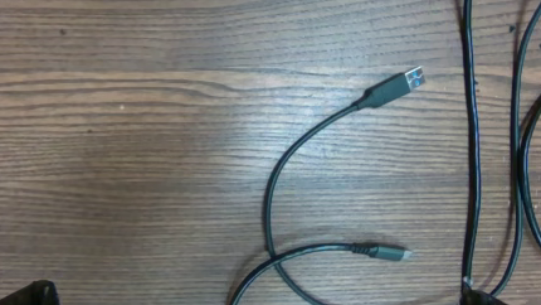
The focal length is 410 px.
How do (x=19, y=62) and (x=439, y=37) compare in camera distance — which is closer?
(x=19, y=62)

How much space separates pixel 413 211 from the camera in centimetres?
28.0

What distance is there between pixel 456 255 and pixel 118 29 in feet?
0.895

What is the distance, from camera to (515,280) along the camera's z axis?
28.7 centimetres

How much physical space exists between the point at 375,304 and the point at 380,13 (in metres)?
0.197

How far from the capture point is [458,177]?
0.282 m

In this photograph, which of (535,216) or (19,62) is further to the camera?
(535,216)

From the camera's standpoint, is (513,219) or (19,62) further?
(513,219)

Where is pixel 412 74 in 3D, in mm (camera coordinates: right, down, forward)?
(95, -52, 275)

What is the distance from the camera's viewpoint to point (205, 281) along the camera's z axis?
0.269 m

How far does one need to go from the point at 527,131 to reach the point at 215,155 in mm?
216

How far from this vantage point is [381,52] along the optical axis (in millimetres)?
277

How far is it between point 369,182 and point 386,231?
0.036 m

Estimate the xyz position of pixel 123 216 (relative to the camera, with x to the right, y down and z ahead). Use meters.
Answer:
(-0.096, 0.041, 0.264)

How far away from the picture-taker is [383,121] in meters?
0.277

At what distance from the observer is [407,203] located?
0.280 m

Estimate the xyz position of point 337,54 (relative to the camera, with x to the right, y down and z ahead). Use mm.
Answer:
(45, -65, 274)

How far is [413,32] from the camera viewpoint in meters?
0.278

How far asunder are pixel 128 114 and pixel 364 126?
15.5cm

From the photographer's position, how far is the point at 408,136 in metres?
0.279

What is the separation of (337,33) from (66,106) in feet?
0.601
